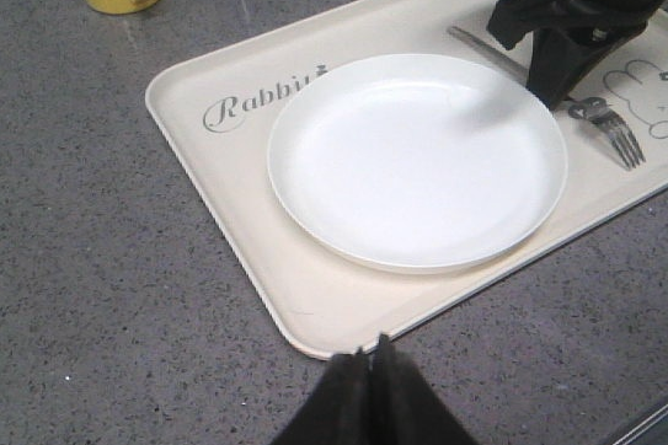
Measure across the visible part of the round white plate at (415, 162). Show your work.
Real size ≈ 18.1 cm
Edges: (268, 163), (566, 163)
Size in the image = 566 - 268 = 298 px
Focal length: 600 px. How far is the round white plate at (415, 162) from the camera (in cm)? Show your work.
Depth = focal length × real size / size in the image = 600 × 18.1 / 298 = 36.4 cm
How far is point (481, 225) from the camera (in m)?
0.356
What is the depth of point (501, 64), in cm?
44.5
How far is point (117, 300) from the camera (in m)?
0.335
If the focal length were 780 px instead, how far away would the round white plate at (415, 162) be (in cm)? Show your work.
Depth = focal length × real size / size in the image = 780 × 18.1 / 298 = 47.4 cm
